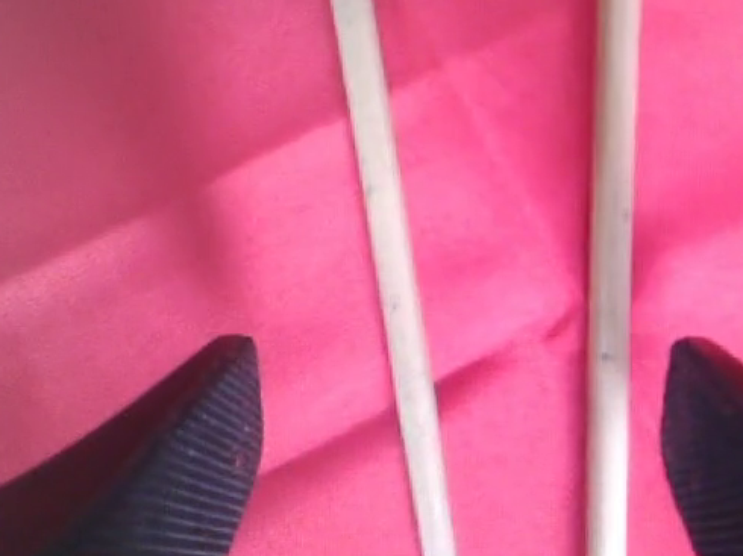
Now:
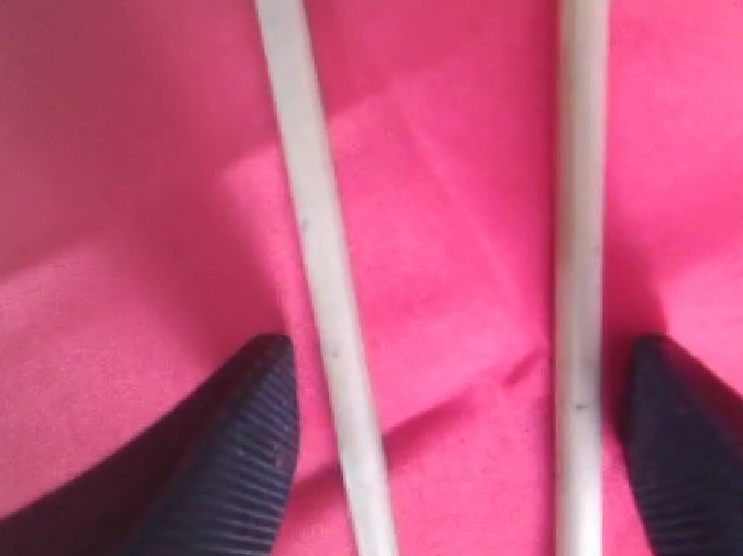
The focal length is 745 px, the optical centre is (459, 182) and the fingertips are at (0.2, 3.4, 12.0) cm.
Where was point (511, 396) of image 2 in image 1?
[550, 350]
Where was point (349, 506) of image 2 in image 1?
[404, 445]
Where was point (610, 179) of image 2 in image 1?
[640, 153]
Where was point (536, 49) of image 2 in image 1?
[577, 33]
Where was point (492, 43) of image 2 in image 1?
[538, 26]
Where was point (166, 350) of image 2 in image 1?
[226, 310]
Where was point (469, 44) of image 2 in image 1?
[518, 27]
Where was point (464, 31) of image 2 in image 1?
[514, 15]
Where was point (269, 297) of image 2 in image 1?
[331, 256]
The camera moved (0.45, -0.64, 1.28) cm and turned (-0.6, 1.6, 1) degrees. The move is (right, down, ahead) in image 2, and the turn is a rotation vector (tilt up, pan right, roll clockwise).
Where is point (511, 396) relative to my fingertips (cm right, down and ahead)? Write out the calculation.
Match in image 1: (550, 350)
Lens distortion: small
With the camera's turn undone = (550, 350) rotated by (0.6, -1.6, -1) degrees = (532, 340)
Parallax in y = 340 - 396 = -56 px
Pixels from centre = 340 - 182 = 158 px
Depth = (focal length · move down - pixels from centre · move ahead) / parallax = (745 · (-0.64) - 158 · 1.28) / (-56) = (-476.8 - 202.24) / (-56) = -679.04 / (-56) = 12.1 cm
Right of the camera = (x - centre x) · depth / focal length = (511 - 459) · 12.1 / 745 = 0.8 cm
Down from the camera = (y - centre y) · depth / focal length = (396 - 182) · 12.1 / 745 = 3.5 cm
Offset = (right, down, depth) - fingertips = (0.8, 3.5, 12.1) - (0.2, 3.4, 12.0) = (0.6, 0.1, 0.1) cm
Between the fingers? yes
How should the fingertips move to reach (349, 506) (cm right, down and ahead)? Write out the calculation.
Match in image 1: (404, 445)
Lens distortion: small
With the camera's turn undone = (404, 445) rotated by (0.6, -1.6, -1) degrees = (388, 438)
Parallax in y = 438 - 506 = -68 px
Pixels from centre = 438 - 182 = 256 px
Depth = (focal length · move down - pixels from centre · move ahead) / parallax = (745 · (-0.64) - 256 · 1.28) / (-68) = (-476.8 - 327.68) / (-68) = -804.48 / (-68) = 11.8 cm
Right of the camera = (x - centre x) · depth / focal length = (349 - 459) · 11.8 / 745 = -1.7 cm
Down from the camera = (y - centre y) · depth / focal length = (506 - 182) · 11.8 / 745 = 5.1 cm
Offset = (right, down, depth) - fingertips = (-1.7, 5.1, 11.8) - (0.2, 3.4, 12.0) = (-1.9, 1.7, -0.2) cm
Between the fingers? maybe
